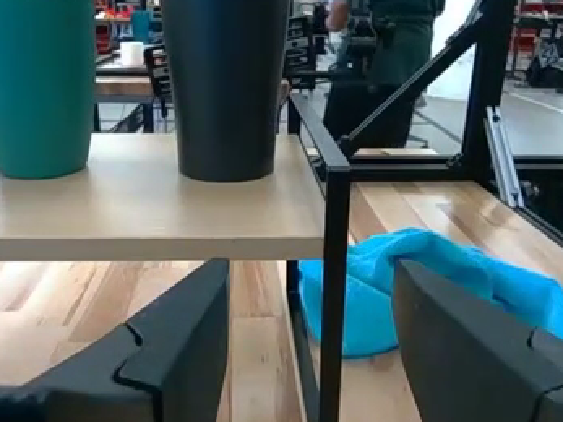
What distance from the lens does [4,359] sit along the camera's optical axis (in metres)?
0.362

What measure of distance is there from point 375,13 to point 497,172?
3.483ft

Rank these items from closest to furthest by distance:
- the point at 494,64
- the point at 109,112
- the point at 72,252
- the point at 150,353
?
1. the point at 150,353
2. the point at 72,252
3. the point at 494,64
4. the point at 109,112

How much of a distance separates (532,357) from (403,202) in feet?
2.102

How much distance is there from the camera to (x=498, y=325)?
0.251 ft

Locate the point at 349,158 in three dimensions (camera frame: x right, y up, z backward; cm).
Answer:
(9.9, 7.7, -76.7)

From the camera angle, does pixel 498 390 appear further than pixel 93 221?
No

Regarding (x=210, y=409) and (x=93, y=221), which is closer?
(x=210, y=409)

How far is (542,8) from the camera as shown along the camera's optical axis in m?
4.699

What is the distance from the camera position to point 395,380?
0.365 meters

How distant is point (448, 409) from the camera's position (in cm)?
8.3

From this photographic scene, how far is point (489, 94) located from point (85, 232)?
0.658 metres

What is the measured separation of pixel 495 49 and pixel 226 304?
73.6cm

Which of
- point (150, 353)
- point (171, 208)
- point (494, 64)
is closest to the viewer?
point (150, 353)

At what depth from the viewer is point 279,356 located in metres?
0.384

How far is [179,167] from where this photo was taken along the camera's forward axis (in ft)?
1.057

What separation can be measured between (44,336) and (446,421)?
0.372m

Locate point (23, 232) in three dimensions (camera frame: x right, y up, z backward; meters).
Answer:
(-0.116, -0.010, -0.234)

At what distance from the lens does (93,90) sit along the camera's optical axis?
31.0 centimetres

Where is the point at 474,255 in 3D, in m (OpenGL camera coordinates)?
(0.156, -0.036, -0.428)

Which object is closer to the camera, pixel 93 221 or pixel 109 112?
pixel 93 221

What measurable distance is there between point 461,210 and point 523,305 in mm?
284

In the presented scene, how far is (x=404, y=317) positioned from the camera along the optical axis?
9.8 cm
